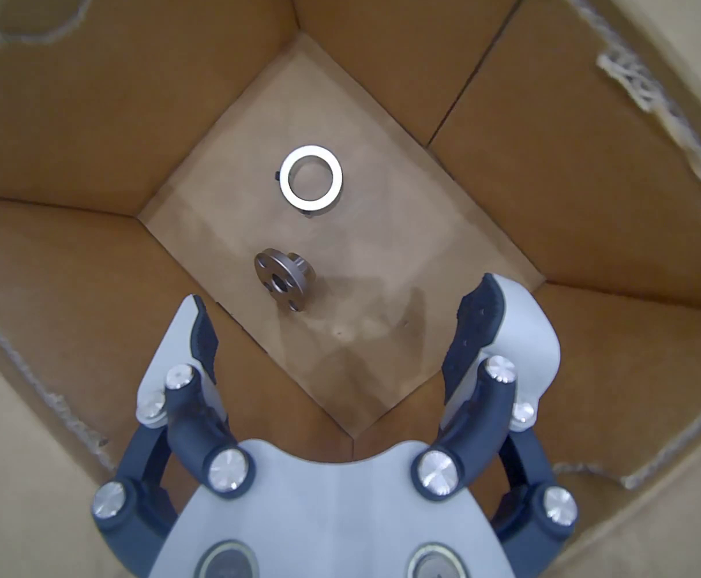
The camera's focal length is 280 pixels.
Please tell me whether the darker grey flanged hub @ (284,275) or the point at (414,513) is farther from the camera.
the darker grey flanged hub @ (284,275)
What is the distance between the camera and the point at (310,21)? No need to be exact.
about 19 cm
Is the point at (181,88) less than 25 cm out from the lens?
yes
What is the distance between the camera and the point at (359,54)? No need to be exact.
about 18 cm
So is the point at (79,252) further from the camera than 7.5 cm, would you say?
yes
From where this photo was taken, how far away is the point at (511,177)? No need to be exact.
about 16 cm
